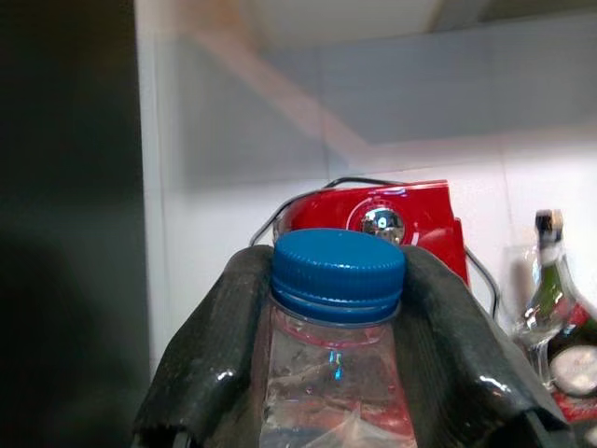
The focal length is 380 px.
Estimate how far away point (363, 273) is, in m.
0.075
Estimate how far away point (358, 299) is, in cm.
7.4
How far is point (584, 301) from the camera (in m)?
0.497
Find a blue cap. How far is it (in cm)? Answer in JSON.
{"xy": [334, 275], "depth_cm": 7.4}
